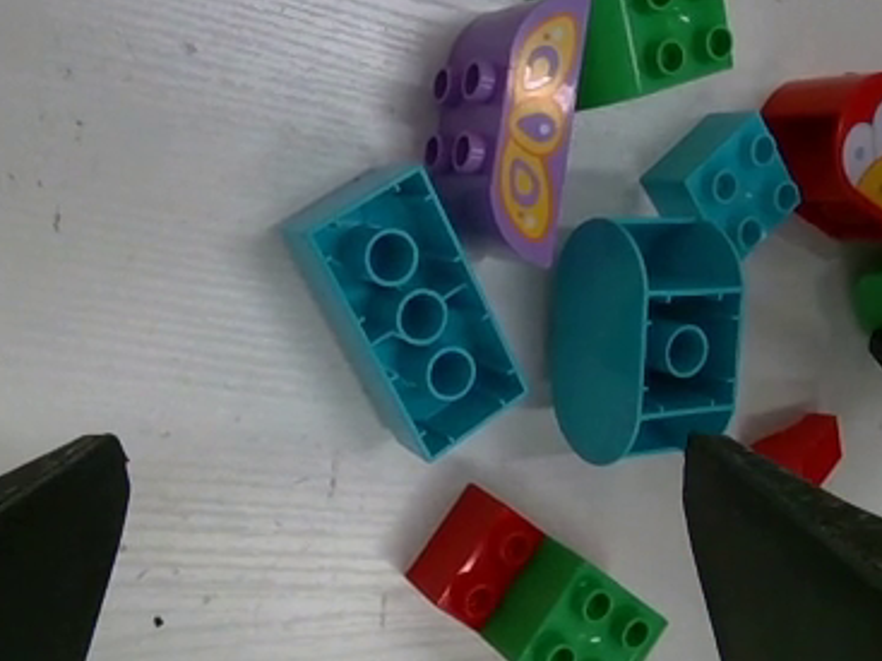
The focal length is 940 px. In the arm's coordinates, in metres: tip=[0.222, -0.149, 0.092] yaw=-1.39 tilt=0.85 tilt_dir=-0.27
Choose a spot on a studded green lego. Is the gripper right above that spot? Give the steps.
Studded green lego: pixel (659, 32)
Going straight down, the gripper lands at: (256, 374)
Offset right in the image: about 0.101 m
Offset up in the image: about 0.082 m
Image right, in the arm's axes = (cos(yaw), sin(yaw)) = (cos(-1.39), sin(-1.39)) = (0.180, -0.984)
Image up, in the arm's axes = (-sin(yaw), cos(yaw)) = (0.984, 0.180)
Move = offset right * image right + offset up * image up = 0.101 * (0.180, -0.984) + 0.082 * (0.984, 0.180) = (0.099, -0.085) m
Target = tip + move = (0.222, -0.149) + (0.099, -0.085) = (0.321, -0.234) m
Distance to move = sqrt(0.099^2 + (-0.085)^2) = 0.130 m
Lined up (within 0.02 m)? 0.130 >= 0.02, so no
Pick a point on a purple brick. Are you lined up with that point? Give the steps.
Purple brick: pixel (505, 87)
Going straight down, the gripper lands at: (256, 374)
Offset right in the image: about 0.049 m
Offset up in the image: about 0.064 m
Image right, in the arm's axes = (cos(yaw), sin(yaw)) = (cos(-1.39), sin(-1.39)) = (0.180, -0.984)
Image up, in the arm's axes = (-sin(yaw), cos(yaw)) = (0.984, 0.180)
Move = offset right * image right + offset up * image up = 0.049 * (0.180, -0.984) + 0.064 * (0.984, 0.180) = (0.072, -0.037) m
Target = tip + move = (0.222, -0.149) + (0.072, -0.037) = (0.294, -0.186) m
Distance to move = sqrt(0.072^2 + (-0.037)^2) = 0.081 m
Lined up (within 0.02 m)? 0.081 >= 0.02, so no
